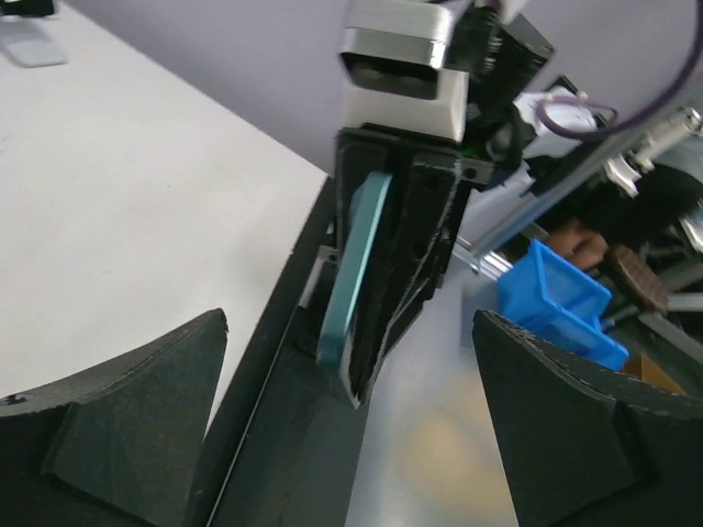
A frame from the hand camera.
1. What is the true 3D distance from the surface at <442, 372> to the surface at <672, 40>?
54.7 cm
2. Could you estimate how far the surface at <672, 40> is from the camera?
56.4 cm
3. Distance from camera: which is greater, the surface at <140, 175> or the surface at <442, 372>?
the surface at <442, 372>
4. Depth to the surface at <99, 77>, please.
60.6 cm
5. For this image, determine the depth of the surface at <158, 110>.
63.3 cm
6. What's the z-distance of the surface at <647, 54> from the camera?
58.6 cm
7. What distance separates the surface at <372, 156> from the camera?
20.4 cm
